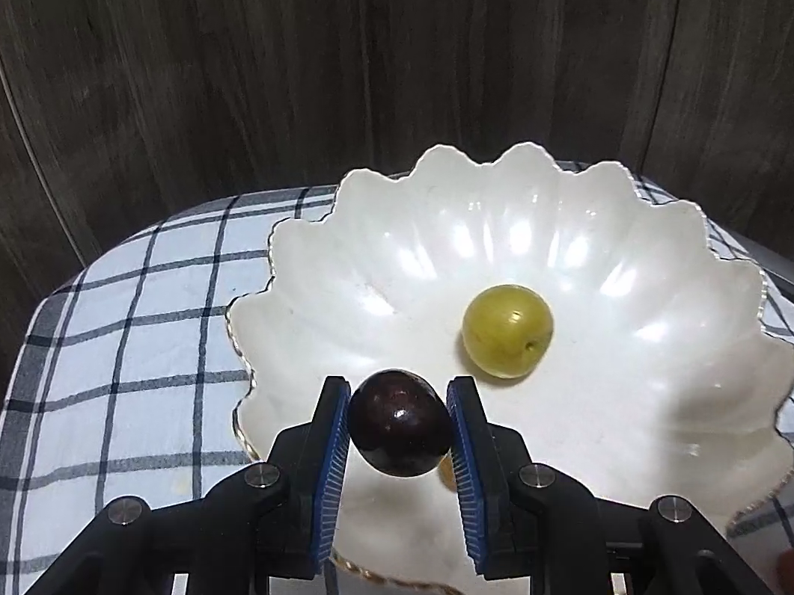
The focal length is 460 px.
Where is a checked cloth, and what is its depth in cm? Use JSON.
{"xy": [126, 386], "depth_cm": 24.4}
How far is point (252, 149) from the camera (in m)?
0.507
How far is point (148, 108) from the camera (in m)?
0.374
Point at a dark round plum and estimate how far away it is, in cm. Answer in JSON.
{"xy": [401, 427], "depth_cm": 10.2}
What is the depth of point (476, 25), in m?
0.466
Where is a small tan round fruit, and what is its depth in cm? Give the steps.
Location: (509, 319)
Endpoints: (485, 371), (527, 288)
Size in pixels = √((527 − 485)² + (371 − 288)²) = 93 px
Actual size ≈ 4.7 cm
Depth = focal length × actual size / size in pixels = 460 × 4.7 / 93 = 23.2 cm
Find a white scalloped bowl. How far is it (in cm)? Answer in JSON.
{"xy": [658, 386], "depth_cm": 22.9}
